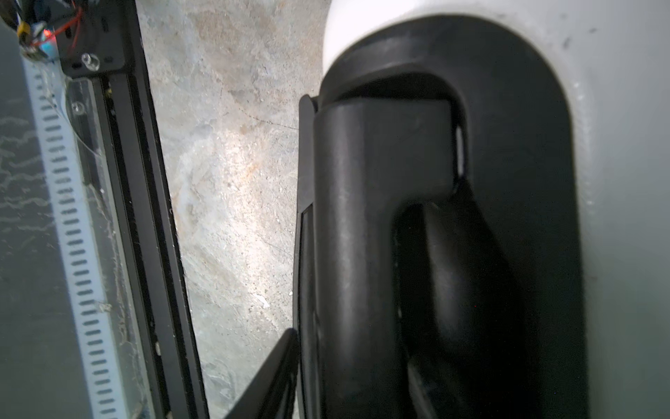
1. Depth reading at point 106,114?
265 mm
2. Measure how far point 290,79 and point 435,119 are from each other.
250 mm
3. Is point 290,79 nearer to the camera than point 371,146, or the other way round?
point 371,146
